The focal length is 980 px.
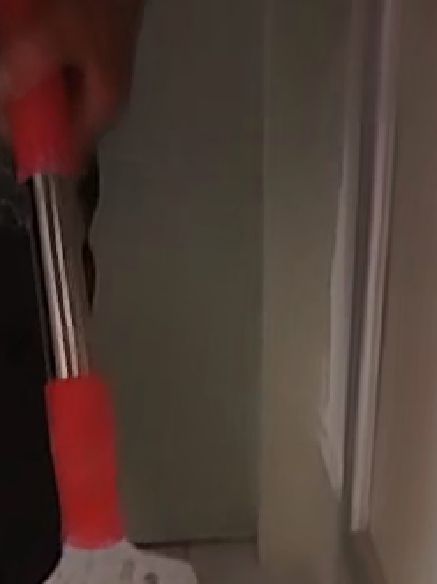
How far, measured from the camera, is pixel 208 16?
31.47 inches

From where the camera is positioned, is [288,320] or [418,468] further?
[288,320]

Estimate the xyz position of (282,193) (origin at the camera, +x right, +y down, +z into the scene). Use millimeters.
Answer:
(51, -77, 815)

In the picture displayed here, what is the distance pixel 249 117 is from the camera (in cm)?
81.2

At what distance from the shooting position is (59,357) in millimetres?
426

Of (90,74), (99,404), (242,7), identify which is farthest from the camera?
(242,7)

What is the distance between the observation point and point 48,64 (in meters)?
0.45

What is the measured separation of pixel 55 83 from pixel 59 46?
0.61 inches

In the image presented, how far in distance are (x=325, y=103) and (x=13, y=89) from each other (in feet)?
1.32

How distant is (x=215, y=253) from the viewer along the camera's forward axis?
82.5cm

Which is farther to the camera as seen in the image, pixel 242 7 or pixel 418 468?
pixel 242 7

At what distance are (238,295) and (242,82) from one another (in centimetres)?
16.6

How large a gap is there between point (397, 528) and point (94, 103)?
0.25m

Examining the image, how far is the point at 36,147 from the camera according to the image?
45.3cm

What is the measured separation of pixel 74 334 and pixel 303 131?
424 mm

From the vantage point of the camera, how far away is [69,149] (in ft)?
1.53

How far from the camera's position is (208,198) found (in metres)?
0.82

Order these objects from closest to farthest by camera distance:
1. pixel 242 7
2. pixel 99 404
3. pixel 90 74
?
pixel 99 404 → pixel 90 74 → pixel 242 7

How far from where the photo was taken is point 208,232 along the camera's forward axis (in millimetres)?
826

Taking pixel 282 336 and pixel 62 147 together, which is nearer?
pixel 62 147

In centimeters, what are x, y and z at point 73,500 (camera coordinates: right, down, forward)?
(-6.1, 8.7, 40.6)

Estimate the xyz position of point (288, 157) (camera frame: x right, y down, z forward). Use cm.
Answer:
(5.4, -10.3, 81.3)

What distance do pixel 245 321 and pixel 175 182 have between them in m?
0.13
